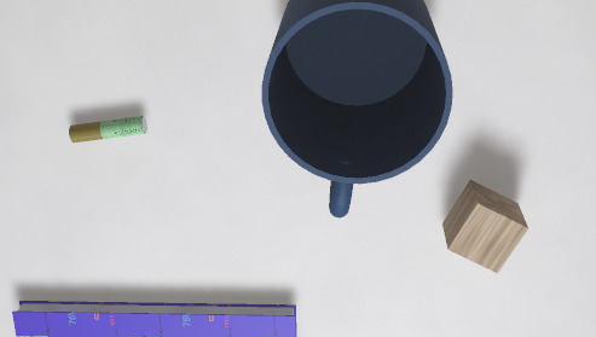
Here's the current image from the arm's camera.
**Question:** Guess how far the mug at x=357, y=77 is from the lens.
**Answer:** Depth: 48.2 cm.

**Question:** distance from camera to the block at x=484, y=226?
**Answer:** 48.2 cm.

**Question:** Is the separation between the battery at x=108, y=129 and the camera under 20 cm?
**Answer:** No

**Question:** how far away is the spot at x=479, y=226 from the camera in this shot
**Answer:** 48.2 cm, roughly.

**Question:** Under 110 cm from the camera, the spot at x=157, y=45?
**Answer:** Yes

